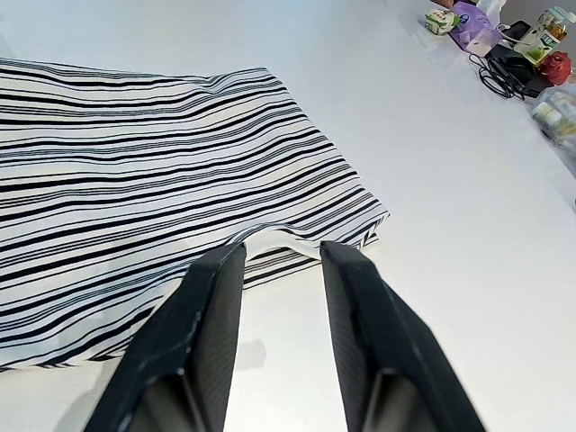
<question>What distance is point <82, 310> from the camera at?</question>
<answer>Around 158 mm.</answer>
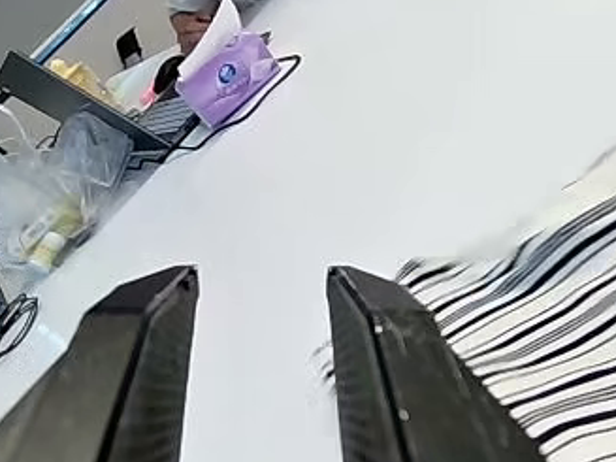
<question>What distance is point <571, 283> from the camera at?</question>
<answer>Around 239 mm.</answer>
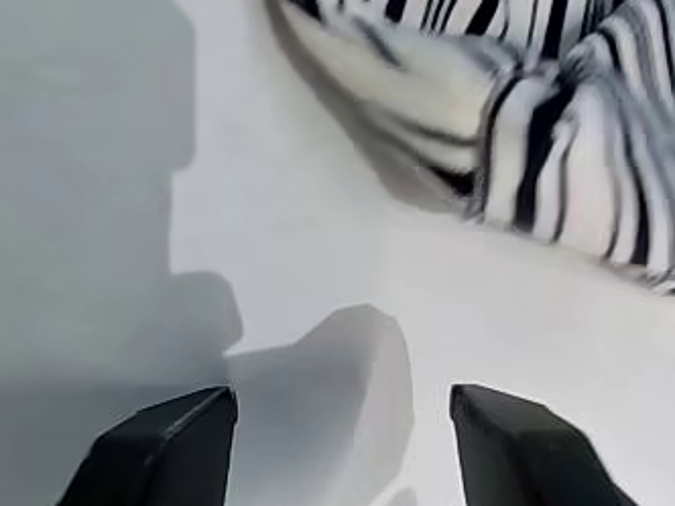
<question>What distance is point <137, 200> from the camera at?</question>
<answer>Around 103 mm.</answer>
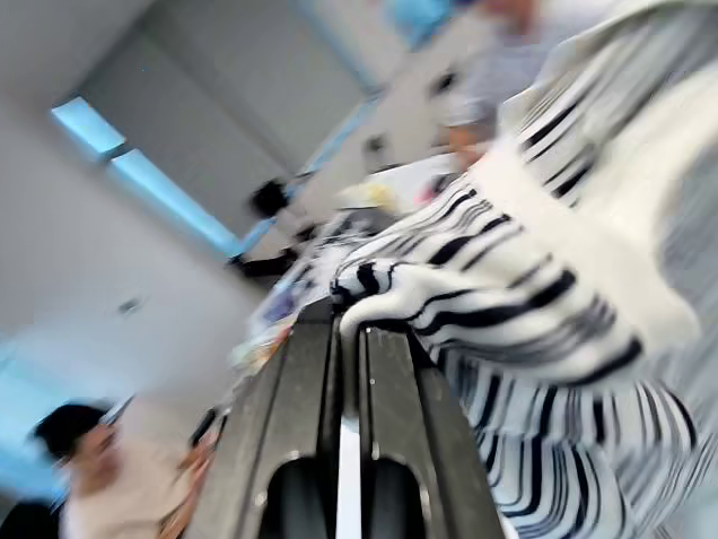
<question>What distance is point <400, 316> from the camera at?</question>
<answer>Around 75 mm.</answer>
